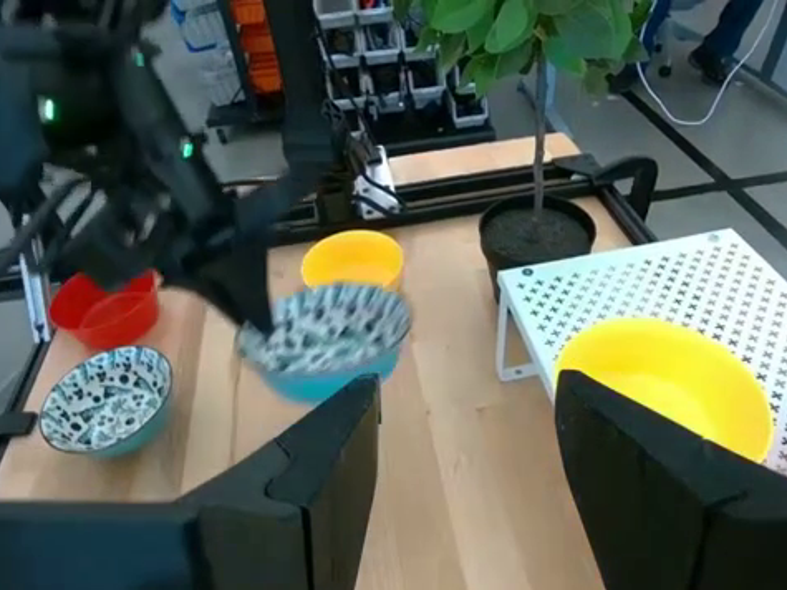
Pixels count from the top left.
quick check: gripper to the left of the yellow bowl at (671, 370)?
Yes.
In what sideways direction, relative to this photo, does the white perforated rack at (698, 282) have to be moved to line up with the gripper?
Left.
